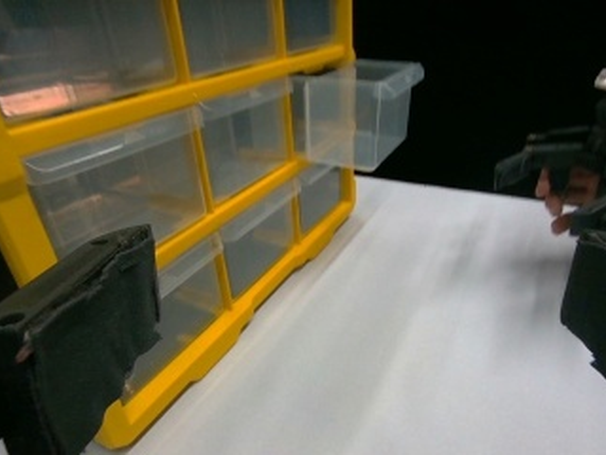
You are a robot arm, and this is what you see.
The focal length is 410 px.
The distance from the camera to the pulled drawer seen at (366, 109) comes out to 0.358 m.
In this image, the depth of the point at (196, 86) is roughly 0.280 m.
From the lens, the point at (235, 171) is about 0.343 m away.
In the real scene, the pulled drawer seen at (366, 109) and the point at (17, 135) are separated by 0.257 m, point to point.
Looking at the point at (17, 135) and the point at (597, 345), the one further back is the point at (17, 135).
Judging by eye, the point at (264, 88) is 0.339 m from the camera.
